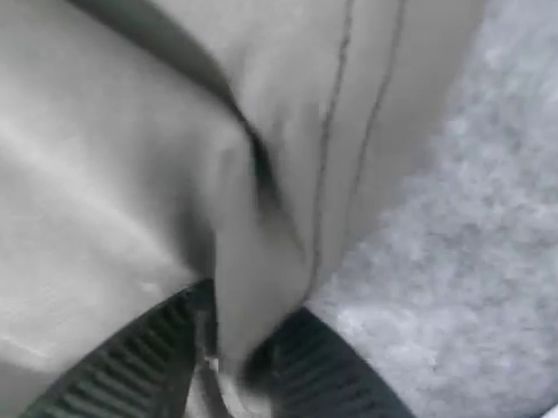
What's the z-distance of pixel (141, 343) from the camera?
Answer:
10.3 cm.
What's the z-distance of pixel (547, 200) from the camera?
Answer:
10.2 cm.
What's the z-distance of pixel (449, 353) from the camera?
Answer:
12.7 cm.
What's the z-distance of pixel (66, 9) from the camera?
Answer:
9.9 cm.
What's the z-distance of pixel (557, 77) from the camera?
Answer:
9.0 cm.
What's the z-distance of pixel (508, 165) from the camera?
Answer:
9.8 cm.
